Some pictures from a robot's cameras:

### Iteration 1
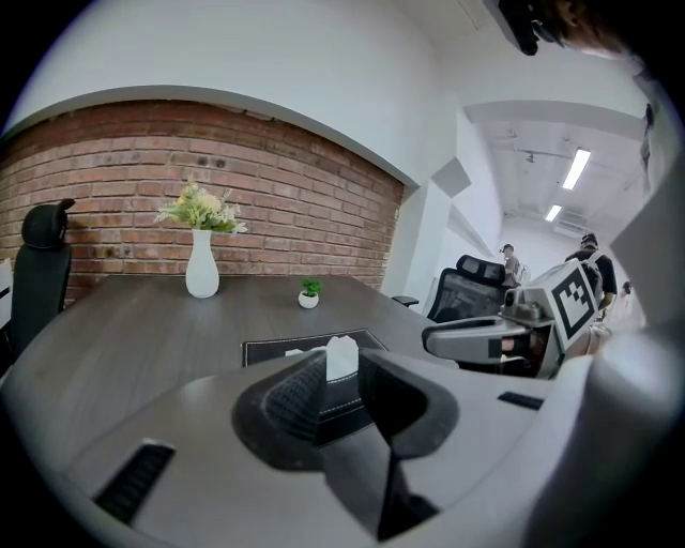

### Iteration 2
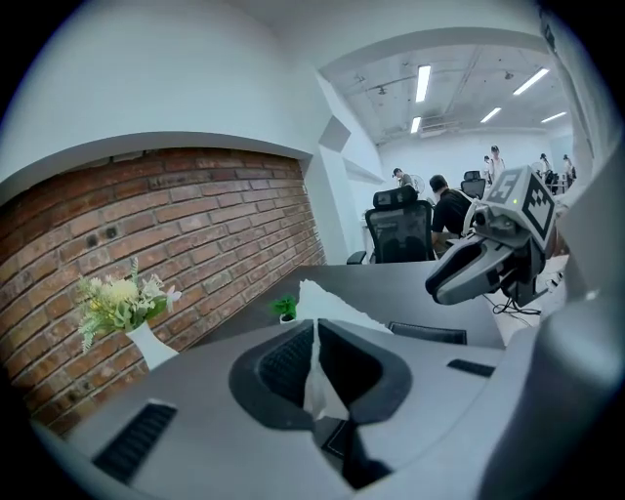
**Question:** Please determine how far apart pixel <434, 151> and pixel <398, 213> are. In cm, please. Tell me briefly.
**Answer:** ~490.9 cm

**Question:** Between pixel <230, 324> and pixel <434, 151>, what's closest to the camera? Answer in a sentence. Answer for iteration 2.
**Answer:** Pixel <230, 324> is nearer the lens.

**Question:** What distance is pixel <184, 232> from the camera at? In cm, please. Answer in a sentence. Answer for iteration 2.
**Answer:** That's 41.0 cm.

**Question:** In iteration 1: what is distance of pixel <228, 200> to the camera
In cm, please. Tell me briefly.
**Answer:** Close to 51.1 cm.

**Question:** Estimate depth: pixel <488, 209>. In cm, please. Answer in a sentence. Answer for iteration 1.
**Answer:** Its depth is about 218.9 cm.

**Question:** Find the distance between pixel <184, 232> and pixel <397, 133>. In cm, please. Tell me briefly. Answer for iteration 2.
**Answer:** roughly 628.6 cm

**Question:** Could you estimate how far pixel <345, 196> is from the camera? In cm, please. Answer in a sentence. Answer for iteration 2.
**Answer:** The camera is 111.6 cm from pixel <345, 196>.

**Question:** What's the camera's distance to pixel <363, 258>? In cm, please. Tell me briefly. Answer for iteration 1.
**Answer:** 100.9 cm or so.

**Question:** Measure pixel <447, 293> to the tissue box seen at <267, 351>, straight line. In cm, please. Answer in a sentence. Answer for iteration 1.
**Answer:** My estimate is 119.4 cm.

